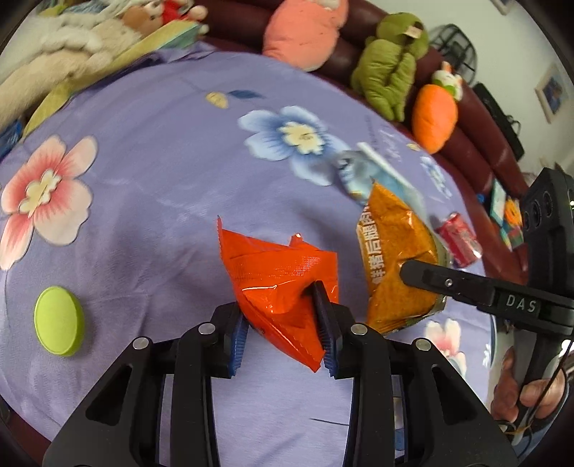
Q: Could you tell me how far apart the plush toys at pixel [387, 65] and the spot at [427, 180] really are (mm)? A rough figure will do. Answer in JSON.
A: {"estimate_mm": 485}
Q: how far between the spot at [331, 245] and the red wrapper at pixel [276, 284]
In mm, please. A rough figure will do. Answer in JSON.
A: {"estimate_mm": 131}
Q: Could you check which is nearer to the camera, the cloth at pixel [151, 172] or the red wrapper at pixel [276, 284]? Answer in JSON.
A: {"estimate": "red wrapper"}
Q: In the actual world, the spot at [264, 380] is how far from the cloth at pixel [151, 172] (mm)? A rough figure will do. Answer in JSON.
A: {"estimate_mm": 206}
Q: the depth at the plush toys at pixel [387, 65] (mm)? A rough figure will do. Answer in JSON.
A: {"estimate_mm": 534}
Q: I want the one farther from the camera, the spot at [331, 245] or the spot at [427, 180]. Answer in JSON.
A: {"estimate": "spot at [427, 180]"}
